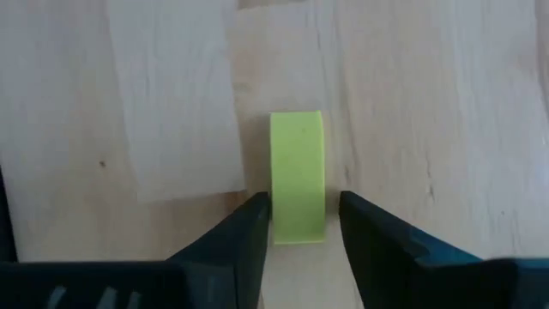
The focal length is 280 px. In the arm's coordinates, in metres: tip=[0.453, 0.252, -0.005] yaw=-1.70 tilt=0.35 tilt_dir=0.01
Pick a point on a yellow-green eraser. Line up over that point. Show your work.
Yellow-green eraser: pixel (298, 172)
Spot straight below the gripper: (306, 202)
Offset right in the picture ≈ -0.004 m
Offset up in the picture ≈ 0.013 m
Picture right, in the arm's axes = (cos(yaw), sin(yaw)) = (cos(-1.70), sin(-1.70)) = (-0.129, -0.992)
Picture up, in the arm's axes = (-sin(yaw), cos(yaw)) = (0.992, -0.129)
Move = offset right × picture right + offset up × picture up = -0.004 × (-0.129, -0.992) + 0.013 × (0.992, -0.129) = (0.013, 0.002) m
New position = tip + move = (0.453, 0.252) + (0.013, 0.002) = (0.466, 0.254) m
Length of the move = √(0.013² + 0.002²) = 0.013 m
Lined up before the move (within 0.02 m)? 0.013 < 0.02, so yes
